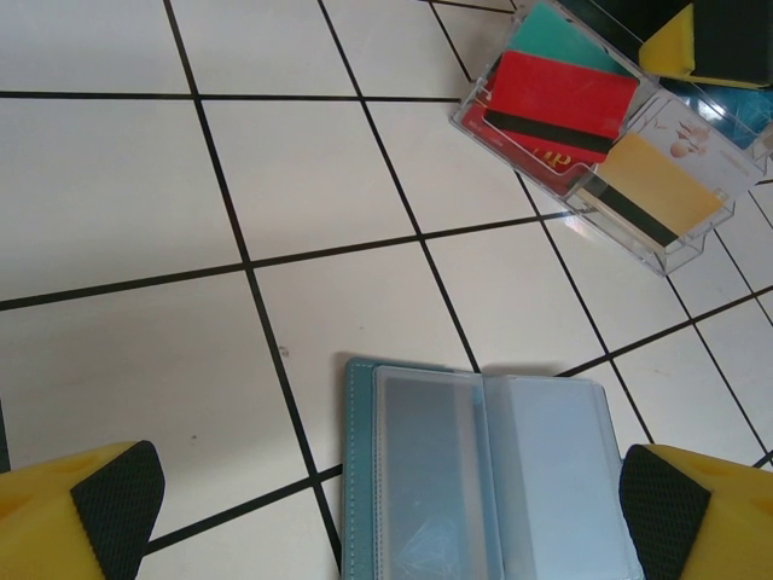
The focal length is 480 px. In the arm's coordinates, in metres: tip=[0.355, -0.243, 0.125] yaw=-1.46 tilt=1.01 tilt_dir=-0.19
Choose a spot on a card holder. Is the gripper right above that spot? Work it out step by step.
Card holder: pixel (483, 471)
Where the gripper would land: (266, 503)
Gap right in the image ≈ 0.097 m
Gap up in the image ≈ 0.015 m
Image right, in the arm's axes = (cos(yaw), sin(yaw)) = (cos(-1.46), sin(-1.46)) = (0.111, -0.994)
Image up, in the arm's axes = (-sin(yaw), cos(yaw)) = (0.994, 0.111)
Move = gap right × image right + gap up × image up = 0.097 × (0.111, -0.994) + 0.015 × (0.994, 0.111) = (0.026, -0.095) m
Goal = tip + move = (0.355, -0.243) + (0.026, -0.095) = (0.381, -0.338) m
Length of the move = √(0.026² + (-0.095)²) = 0.098 m
Lined up (within 0.02 m)? 0.098 ≥ 0.02, so no
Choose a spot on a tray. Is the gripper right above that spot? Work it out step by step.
Tray: pixel (676, 248)
Where the gripper would land: (266, 503)
Gap right in the image ≈ 0.267 m
Gap up in the image ≈ 0.173 m
Image right, in the arm's axes = (cos(yaw), sin(yaw)) = (cos(-1.46), sin(-1.46)) = (0.111, -0.994)
Image up, in the arm's axes = (-sin(yaw), cos(yaw)) = (0.994, 0.111)
Move = gap right × image right + gap up × image up = 0.267 × (0.111, -0.994) + 0.173 × (0.994, 0.111) = (0.202, -0.246) m
Goal = tip + move = (0.355, -0.243) + (0.202, -0.246) = (0.557, -0.489) m
Length of the move = √(0.202² + (-0.246)²) = 0.318 m
Lined up (within 0.02 m)? 0.318 ≥ 0.02, so no
